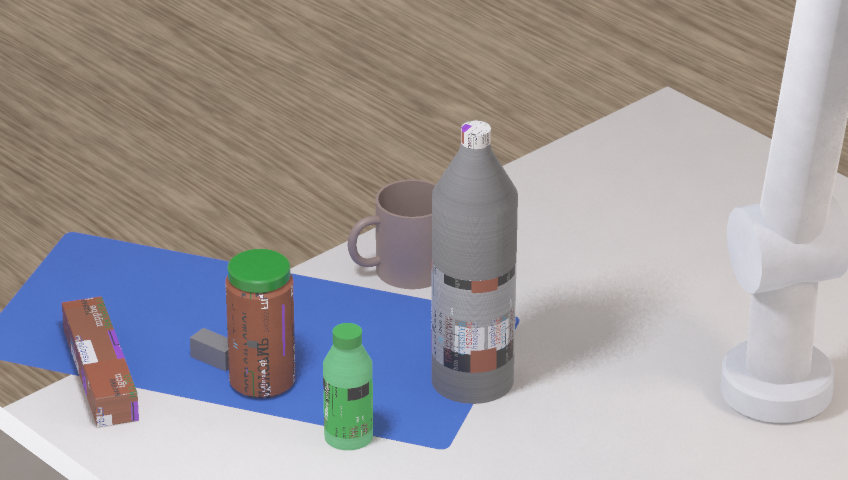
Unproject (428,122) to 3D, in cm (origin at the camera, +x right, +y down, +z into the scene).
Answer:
(0.8, -20.1, 529.7)

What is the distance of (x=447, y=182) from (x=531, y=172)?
0.519 meters

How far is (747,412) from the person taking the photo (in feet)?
10.607

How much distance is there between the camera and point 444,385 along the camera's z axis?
3261mm

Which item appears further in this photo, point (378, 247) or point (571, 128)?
point (571, 128)

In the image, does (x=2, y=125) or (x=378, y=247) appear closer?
(x=378, y=247)

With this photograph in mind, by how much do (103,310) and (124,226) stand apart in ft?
5.524

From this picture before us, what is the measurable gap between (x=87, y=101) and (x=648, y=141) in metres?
1.851

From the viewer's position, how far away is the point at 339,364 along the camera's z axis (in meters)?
3.139

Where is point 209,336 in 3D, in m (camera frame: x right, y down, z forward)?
(-0.230, 0.103, 3.317)

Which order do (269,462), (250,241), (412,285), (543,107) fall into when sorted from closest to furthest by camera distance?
(269,462), (412,285), (250,241), (543,107)

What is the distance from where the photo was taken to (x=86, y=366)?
10.664ft

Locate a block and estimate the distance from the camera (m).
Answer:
(210, 348), 3.304 m

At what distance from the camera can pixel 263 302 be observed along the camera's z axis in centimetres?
319.4

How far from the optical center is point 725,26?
18.334 ft

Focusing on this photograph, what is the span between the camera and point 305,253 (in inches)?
194.79

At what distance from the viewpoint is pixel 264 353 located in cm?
322.9

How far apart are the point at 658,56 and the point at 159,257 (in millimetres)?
2150
